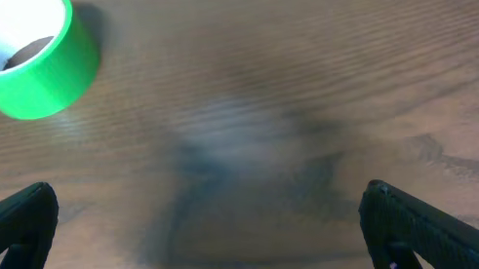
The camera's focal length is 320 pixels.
[request] In the approach direction, what's the distance between the fingertips and the green tape roll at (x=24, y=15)?
[reply] approx. 180 mm
[request] How far must I translate sideways so my jaws align with the green tape roll?
[reply] left: 144 mm
[request] Robot, how far up or down in your own frame do you need to shift to line up with the green tape roll?
[reply] up: 23 mm
